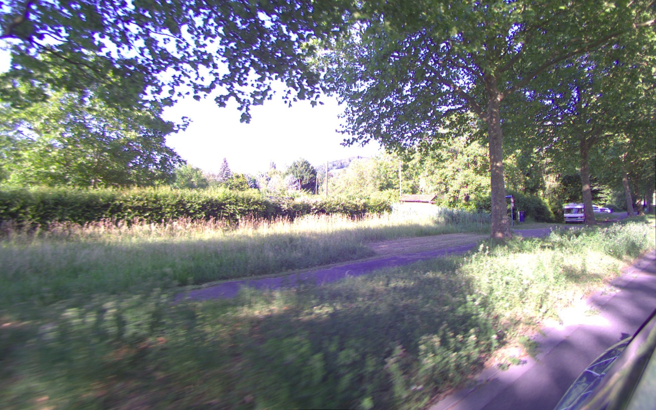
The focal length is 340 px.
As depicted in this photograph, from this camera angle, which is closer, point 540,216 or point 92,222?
point 92,222

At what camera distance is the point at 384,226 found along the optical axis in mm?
25571

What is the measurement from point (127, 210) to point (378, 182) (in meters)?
63.6

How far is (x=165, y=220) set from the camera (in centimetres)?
1739

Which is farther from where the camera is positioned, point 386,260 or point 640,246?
point 386,260

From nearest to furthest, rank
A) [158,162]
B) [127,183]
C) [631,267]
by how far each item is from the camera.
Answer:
[631,267] → [127,183] → [158,162]

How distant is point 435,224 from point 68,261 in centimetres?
2411

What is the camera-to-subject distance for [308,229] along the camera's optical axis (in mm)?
18617

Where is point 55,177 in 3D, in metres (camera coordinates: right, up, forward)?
(-13.62, 1.17, 17.26)

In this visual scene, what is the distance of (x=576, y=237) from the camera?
10113mm

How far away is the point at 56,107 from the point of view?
15.5 meters

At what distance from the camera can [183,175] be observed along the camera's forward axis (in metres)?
44.4

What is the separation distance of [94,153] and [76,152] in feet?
9.94

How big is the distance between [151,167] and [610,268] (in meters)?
21.2

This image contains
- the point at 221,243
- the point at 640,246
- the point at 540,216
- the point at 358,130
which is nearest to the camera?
the point at 640,246

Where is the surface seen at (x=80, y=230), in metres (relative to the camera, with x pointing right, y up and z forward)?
(-10.67, -1.24, 14.89)

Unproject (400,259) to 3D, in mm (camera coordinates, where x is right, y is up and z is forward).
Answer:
(3321, -2429, 14591)

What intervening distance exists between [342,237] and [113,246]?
10529 millimetres

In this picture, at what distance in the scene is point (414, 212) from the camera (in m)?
32.7

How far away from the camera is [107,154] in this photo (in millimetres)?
17400

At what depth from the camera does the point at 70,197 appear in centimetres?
1507

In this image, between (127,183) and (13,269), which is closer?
(13,269)

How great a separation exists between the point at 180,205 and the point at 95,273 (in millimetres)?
8308
